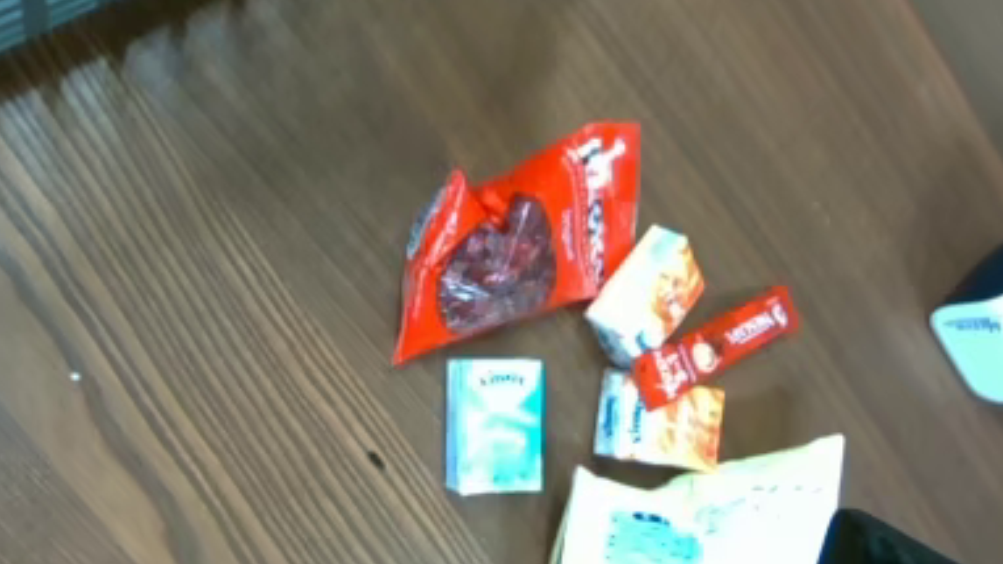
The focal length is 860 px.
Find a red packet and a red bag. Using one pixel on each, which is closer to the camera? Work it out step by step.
Red packet: pixel (741, 331), depth ≈ 54.4 cm
Red bag: pixel (521, 245), depth ≈ 45.8 cm
Depths: 45.8 < 54.4
Closer to the camera: red bag
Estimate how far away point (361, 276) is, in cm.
48.4
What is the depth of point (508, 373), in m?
0.475
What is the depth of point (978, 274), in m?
0.616
